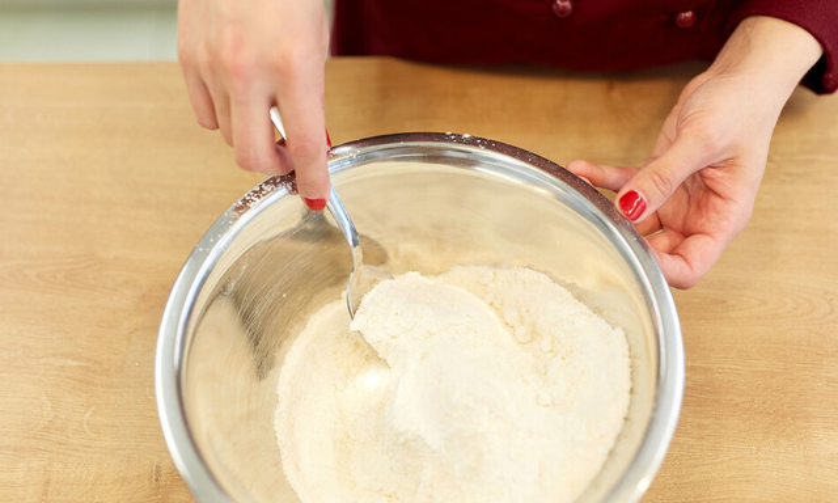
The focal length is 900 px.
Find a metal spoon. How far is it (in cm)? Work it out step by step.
Position in the image: (345, 222)
Edges: (274, 106), (368, 290)
Apparent size = √((368 − 274)² + (290 − 106)²) = 207 px
Physical size ≈ 11.5 cm
Distance = focal length × physical size / apparent size = 900 × 11.5 / 207 = 50.0 cm
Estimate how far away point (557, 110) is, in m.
0.603
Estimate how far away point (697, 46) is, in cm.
57.9
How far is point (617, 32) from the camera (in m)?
0.570
